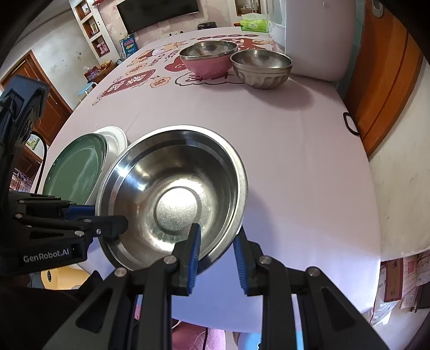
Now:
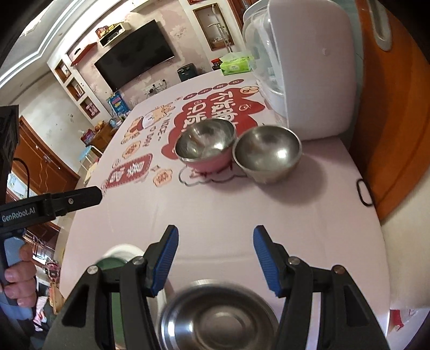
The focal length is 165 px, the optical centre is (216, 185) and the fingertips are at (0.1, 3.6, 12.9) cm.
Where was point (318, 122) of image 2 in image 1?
[313, 60]
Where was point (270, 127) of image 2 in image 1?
[269, 51]
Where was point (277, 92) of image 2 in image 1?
[280, 25]
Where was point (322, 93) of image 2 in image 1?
[319, 35]
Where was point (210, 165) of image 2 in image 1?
[207, 66]
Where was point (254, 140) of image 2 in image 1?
[252, 56]
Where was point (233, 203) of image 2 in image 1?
[220, 96]
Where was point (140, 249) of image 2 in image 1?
[121, 130]
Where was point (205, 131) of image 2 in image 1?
[209, 47]
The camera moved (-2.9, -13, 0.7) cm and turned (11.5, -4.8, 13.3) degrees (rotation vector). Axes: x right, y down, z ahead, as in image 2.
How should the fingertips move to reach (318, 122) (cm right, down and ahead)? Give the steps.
Match in image 1: (313, 60)
Lens distortion: too large to triangulate
Depth ≈ 23.0 cm
Right of the camera ≈ 17.7 cm
Down from the camera ≈ -11.0 cm
Offset = (right, down, depth) - fingertips = (17.7, -11.0, 23.0) - (0.1, 3.6, 12.9) = (17.6, -14.6, 10.1) cm
Would closing now pinch that exact spot? no
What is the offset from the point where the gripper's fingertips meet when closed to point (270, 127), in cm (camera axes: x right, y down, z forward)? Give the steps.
Match in image 1: (269, 51)
Lens distortion: too large to triangulate
Depth ≈ 26.6 cm
Right of the camera ≈ 9.6 cm
Down from the camera ≈ -10.2 cm
Offset = (right, down, depth) - fingertips = (9.6, -10.2, 26.6) - (0.1, 3.6, 12.9) = (9.5, -13.8, 13.7) cm
Would closing now pinch that exact spot? no
